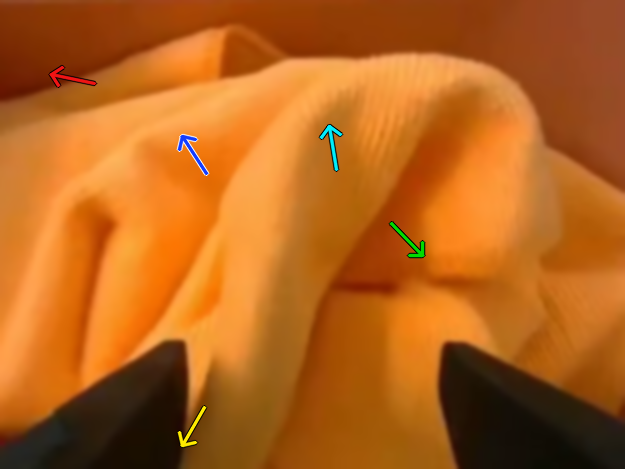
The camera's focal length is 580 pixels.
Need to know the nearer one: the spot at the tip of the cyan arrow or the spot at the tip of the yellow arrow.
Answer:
The spot at the tip of the yellow arrow is nearer the lens.
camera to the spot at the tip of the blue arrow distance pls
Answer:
0.140 m.
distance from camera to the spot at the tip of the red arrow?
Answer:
0.188 m.
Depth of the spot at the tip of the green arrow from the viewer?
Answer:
It's 0.142 m away.
